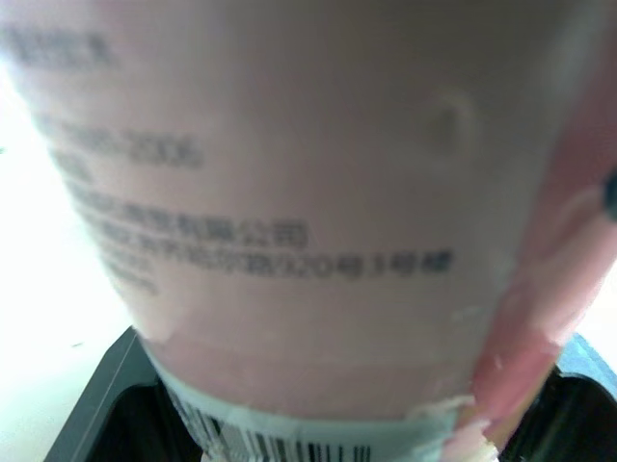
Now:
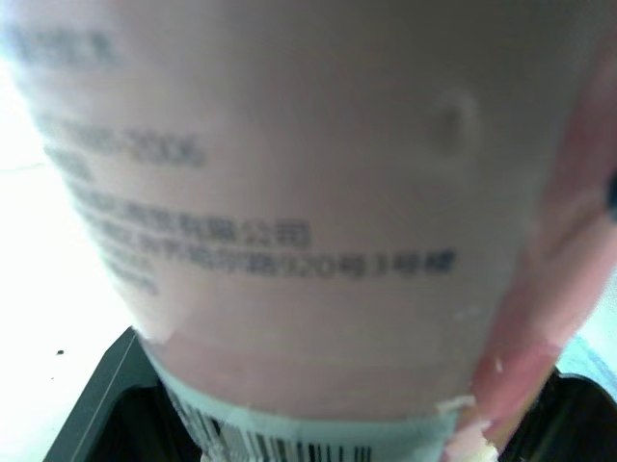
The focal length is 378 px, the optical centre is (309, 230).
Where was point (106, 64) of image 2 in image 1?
moved
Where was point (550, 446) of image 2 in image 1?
on the gripper
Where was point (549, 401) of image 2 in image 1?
on the gripper
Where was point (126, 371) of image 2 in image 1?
on the gripper
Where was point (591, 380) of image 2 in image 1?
on the gripper
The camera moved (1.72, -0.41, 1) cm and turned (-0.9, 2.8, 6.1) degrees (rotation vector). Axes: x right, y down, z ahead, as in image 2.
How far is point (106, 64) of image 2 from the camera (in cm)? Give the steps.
In image 1: it moved, so can't triangulate
Depth by eye ≈ 4.3 cm
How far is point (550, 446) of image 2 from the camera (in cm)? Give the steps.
In image 1: it moves with the camera, so can't triangulate
Depth by eye ≈ 6.4 cm
